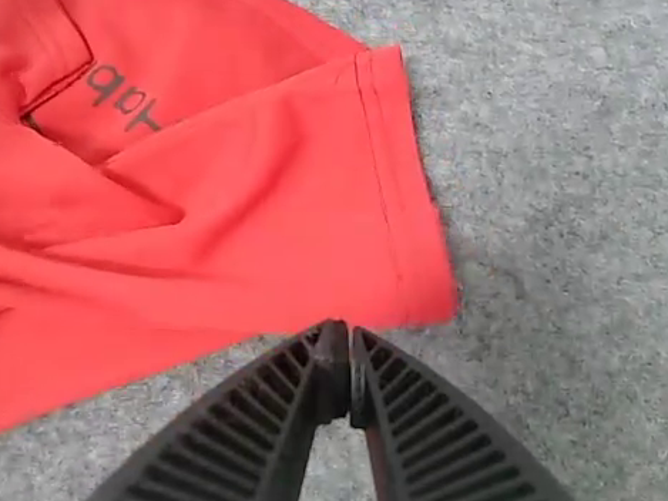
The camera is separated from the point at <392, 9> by 286 millimeters.
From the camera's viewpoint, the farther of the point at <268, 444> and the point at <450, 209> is the point at <450, 209>.
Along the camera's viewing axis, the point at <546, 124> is 262 millimeters out.
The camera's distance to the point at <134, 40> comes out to 273 millimeters.
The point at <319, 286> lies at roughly 232 millimeters from the camera.
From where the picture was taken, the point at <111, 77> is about 266 millimeters away.
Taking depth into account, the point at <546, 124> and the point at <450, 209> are 59 millimeters apart.
